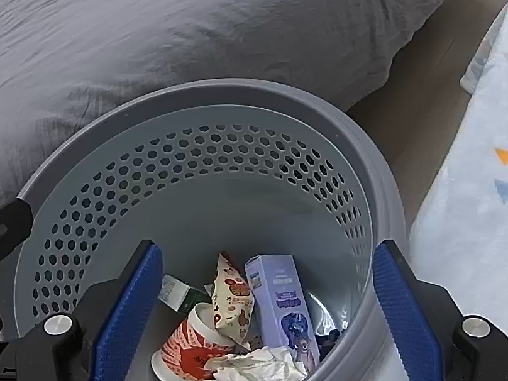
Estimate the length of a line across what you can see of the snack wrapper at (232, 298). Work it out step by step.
Physical size ≈ 4.1 cm
Opposite edges: (212, 296), (254, 302)
Size in pixels = √((254 − 212)² + (302 − 296)²) = 42 px
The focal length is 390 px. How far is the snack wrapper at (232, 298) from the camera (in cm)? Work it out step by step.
Distance = focal length × physical size ÷ size in pixels = 390 × 4.1 ÷ 42 = 38.1 cm
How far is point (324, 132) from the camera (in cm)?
25.0
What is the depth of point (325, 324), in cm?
37.6
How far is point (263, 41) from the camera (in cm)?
45.4
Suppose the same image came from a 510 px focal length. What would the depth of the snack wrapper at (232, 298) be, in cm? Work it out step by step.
Distance = focal length × physical size ÷ size in pixels = 510 × 4.1 ÷ 42 = 49.8 cm
